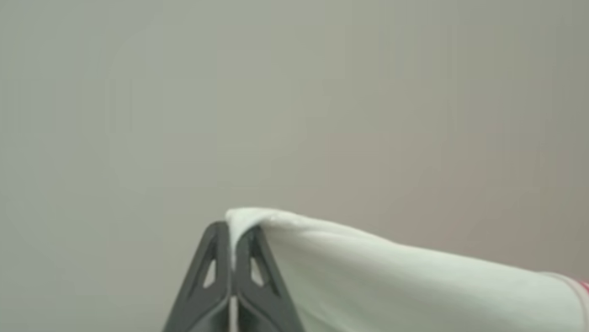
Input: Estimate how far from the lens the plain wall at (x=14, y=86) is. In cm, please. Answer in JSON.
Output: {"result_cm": 26.2}
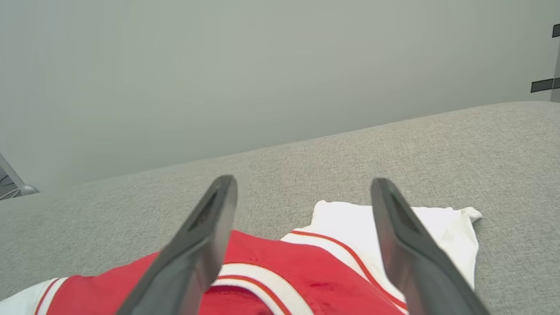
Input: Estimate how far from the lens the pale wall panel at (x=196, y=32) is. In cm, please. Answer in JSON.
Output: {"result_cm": 59.7}
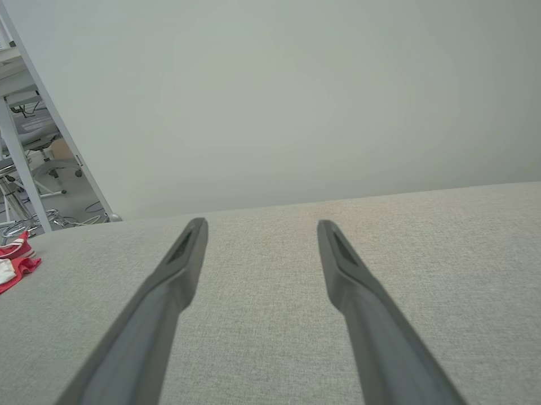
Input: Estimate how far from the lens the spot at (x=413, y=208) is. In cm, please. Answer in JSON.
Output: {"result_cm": 39.2}
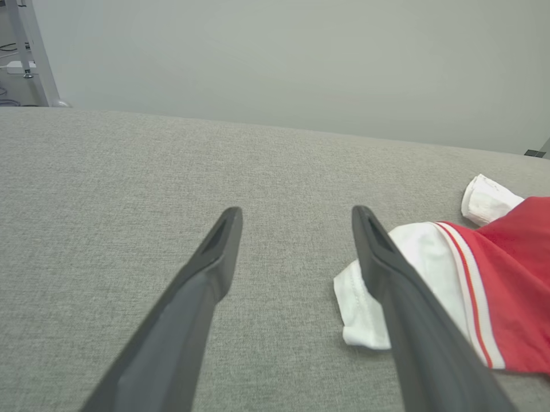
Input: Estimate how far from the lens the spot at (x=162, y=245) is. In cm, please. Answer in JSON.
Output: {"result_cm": 20.5}
